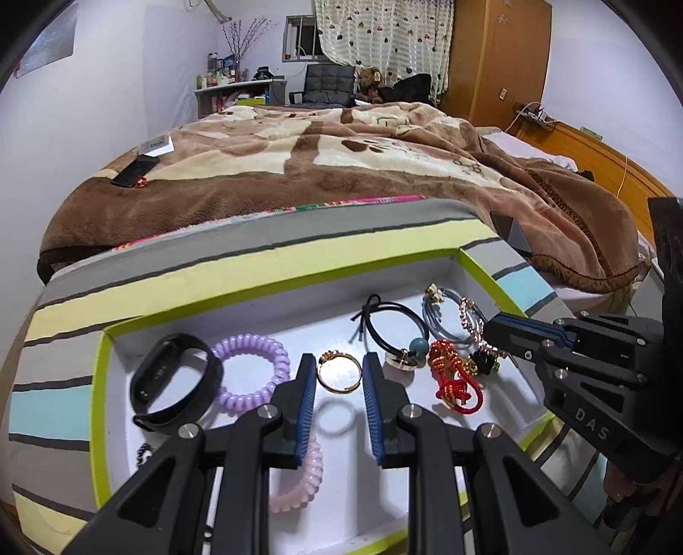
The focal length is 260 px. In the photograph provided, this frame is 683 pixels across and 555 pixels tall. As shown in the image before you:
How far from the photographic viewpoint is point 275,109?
1210 mm

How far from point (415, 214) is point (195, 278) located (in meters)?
0.253

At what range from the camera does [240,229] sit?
24.6 cm

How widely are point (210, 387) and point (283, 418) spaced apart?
65 mm

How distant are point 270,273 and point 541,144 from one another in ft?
6.151

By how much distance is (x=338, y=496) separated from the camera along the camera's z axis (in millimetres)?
102

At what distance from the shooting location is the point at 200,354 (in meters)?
0.150

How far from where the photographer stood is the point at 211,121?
868 mm

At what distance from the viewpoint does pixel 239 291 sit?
6.01 inches

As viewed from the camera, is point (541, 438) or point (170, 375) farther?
point (170, 375)

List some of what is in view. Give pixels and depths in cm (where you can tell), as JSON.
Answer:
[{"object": "purple spiral hair tie", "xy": [252, 372]}, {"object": "black fitness band", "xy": [171, 380]}, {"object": "striped cover", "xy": [64, 406]}, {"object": "teal bead", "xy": [419, 347], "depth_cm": 15.7}, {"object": "small ornament", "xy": [340, 370], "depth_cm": 12.6}]

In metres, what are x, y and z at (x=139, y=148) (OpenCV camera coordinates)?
(-0.615, -0.449, 0.545)

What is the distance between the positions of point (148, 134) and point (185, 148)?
1.225m

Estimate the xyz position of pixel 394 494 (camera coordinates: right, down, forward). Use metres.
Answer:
(0.029, 0.103, 0.103)

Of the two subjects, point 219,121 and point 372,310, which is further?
point 219,121

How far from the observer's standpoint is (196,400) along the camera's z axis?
112mm

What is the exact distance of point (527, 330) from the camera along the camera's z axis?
0.398ft

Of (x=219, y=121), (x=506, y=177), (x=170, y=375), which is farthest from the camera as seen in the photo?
(x=219, y=121)
